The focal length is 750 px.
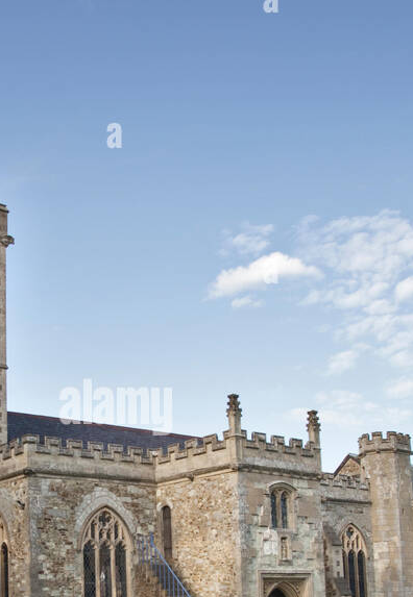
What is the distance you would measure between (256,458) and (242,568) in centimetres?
313

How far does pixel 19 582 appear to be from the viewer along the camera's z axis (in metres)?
19.1

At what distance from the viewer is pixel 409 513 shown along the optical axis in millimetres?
28666

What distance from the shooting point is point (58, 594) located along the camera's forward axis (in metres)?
19.2

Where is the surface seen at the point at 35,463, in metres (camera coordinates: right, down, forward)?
(-4.64, 4.46, 19.87)

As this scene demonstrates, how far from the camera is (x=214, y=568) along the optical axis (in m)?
20.5

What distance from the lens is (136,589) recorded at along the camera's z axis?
21.2 meters

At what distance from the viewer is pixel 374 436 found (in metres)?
29.6

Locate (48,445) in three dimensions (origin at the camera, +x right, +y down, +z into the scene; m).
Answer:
(-4.40, 4.07, 20.43)

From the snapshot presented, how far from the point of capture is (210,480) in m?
21.3

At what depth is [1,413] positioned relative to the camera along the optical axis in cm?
2300

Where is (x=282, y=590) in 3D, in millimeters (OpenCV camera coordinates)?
(2323, 8695, 21757)

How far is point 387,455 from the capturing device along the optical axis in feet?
95.6
